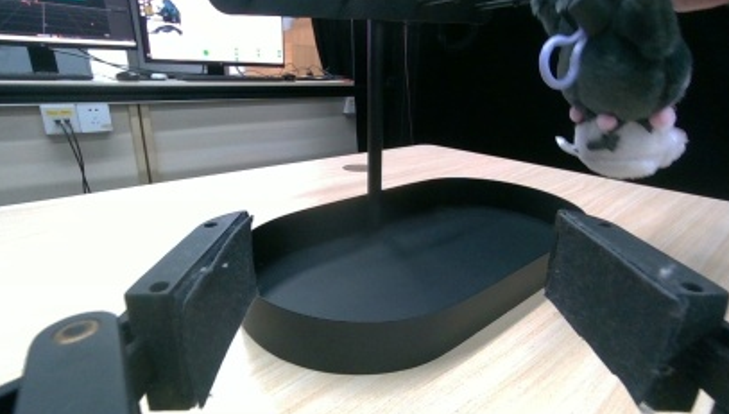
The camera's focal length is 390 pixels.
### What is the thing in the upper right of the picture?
A dark green and white plush toy

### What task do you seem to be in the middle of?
Possibly handling a hanging plush toy

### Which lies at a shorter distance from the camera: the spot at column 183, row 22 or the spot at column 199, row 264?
spot at column 199, row 264

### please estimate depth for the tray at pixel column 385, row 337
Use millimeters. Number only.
180

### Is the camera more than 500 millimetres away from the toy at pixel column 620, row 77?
No

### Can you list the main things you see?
Gripper jaws, black tray with a post, plush toy, table, monitors, wall sockets

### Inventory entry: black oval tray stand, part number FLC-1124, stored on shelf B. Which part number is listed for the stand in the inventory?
The stand is listed under part number FLC-1124.

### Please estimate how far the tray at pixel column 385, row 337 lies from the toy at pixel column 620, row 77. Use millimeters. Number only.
183

